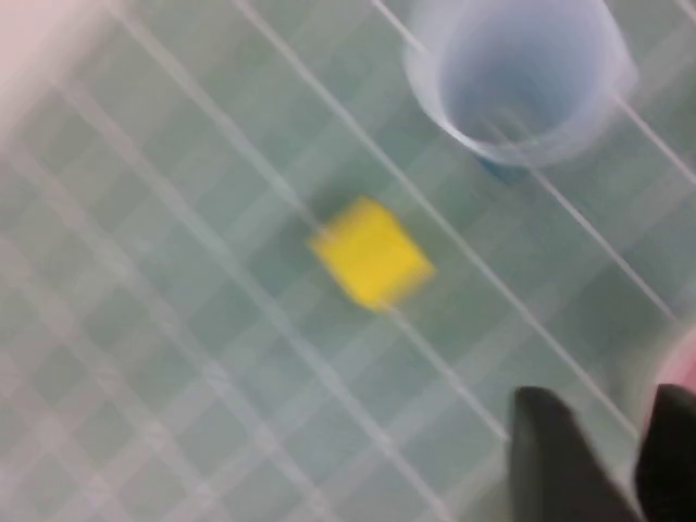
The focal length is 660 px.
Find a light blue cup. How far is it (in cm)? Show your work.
Position in the image: (523, 78)
Endpoints: (411, 83), (634, 83)
Size in the image = 634 - 411 = 223 px
Physical size ~ 11.7 cm
Depth = focal length * physical size / size in the image = 660 * 11.7 / 223 = 34.6 cm
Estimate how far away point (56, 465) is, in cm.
41.3
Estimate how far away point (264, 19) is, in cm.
39.2
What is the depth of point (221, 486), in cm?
38.9
